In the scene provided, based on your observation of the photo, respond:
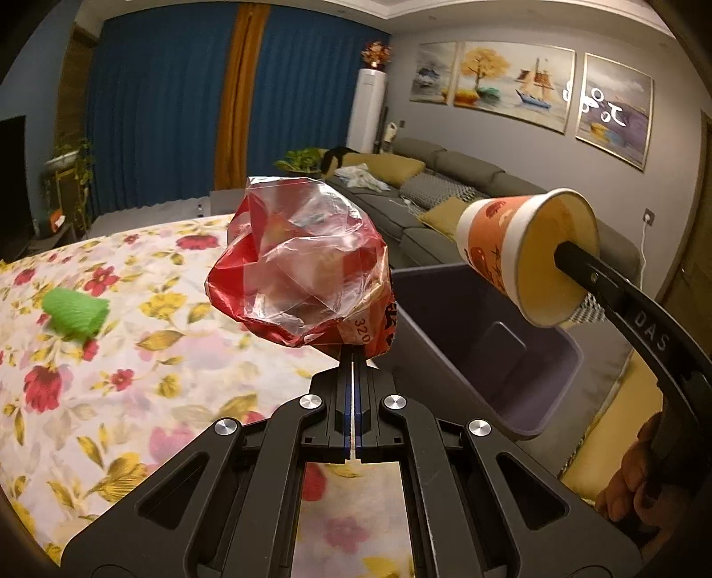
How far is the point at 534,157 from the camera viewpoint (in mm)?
1604

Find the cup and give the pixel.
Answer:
(525,254)

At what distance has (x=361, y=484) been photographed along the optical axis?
0.517 feet

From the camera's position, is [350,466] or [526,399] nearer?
[350,466]

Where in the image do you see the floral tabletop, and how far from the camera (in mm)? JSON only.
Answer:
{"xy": [134, 356], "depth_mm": 202}

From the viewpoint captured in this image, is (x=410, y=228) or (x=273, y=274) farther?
(x=410, y=228)

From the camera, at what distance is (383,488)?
0.513 feet

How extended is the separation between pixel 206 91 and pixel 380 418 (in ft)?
10.701

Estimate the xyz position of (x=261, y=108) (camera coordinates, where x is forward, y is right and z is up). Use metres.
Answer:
(2.469, -1.028, 1.963)

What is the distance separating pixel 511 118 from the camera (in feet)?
5.485

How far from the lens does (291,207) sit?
114 millimetres

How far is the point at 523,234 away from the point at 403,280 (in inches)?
8.36

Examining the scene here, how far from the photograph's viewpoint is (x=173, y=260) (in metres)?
0.354

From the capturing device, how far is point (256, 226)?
11.0 cm

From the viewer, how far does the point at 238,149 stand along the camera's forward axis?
2588mm

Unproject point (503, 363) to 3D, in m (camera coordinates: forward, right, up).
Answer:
(0.369, 0.237, -0.127)

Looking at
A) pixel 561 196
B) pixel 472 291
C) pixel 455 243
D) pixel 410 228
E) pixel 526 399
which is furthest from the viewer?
pixel 410 228

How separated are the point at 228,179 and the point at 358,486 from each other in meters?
3.246

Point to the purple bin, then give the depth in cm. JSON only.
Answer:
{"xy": [512, 356], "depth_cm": 35.6}

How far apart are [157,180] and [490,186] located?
3.278 metres
